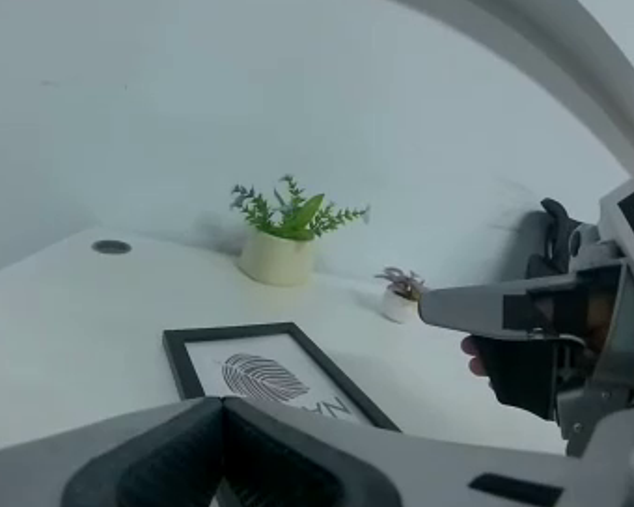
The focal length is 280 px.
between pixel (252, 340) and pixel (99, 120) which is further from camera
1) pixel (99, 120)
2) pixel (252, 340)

1

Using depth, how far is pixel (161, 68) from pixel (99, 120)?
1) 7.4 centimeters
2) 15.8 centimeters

2

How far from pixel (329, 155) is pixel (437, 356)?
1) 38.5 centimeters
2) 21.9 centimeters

1

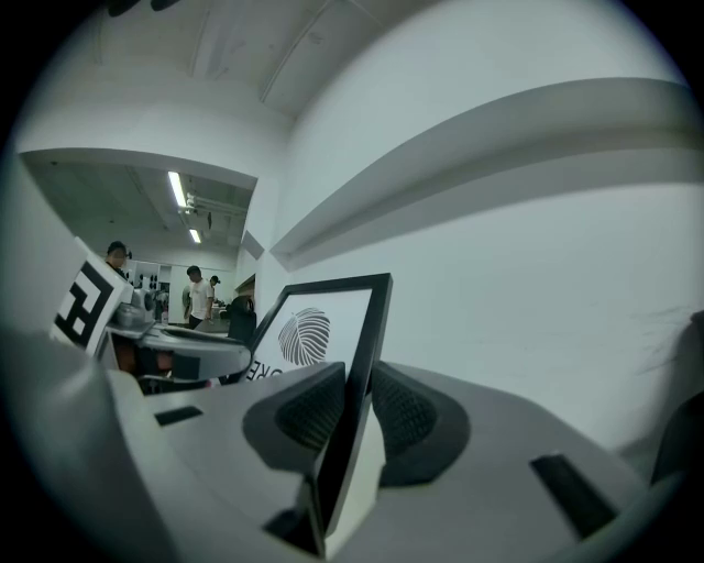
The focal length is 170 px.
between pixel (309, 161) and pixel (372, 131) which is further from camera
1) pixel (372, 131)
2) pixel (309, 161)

2

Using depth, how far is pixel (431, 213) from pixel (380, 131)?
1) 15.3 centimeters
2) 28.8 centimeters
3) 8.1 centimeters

2

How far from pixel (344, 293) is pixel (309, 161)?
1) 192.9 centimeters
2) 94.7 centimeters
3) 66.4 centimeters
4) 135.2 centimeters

2

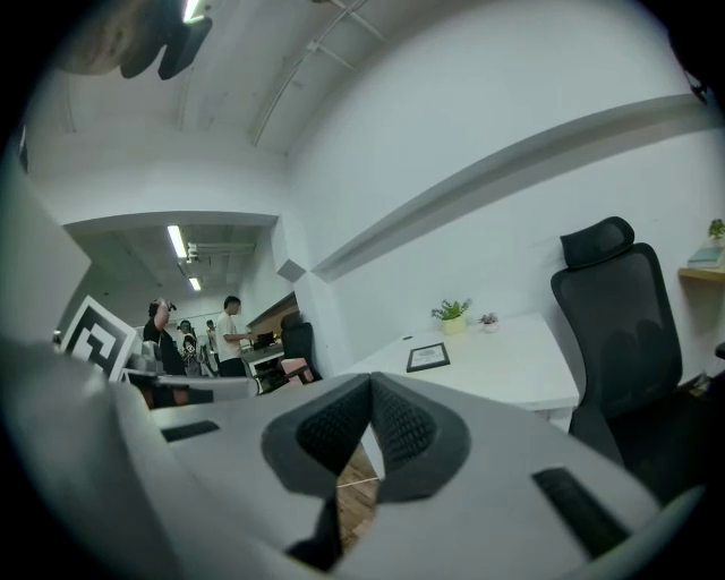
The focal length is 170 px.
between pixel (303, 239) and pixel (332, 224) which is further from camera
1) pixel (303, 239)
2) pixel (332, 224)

1

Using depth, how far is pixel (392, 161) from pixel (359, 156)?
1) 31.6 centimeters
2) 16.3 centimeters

1

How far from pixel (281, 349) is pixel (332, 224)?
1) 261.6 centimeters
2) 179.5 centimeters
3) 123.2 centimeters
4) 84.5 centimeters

2

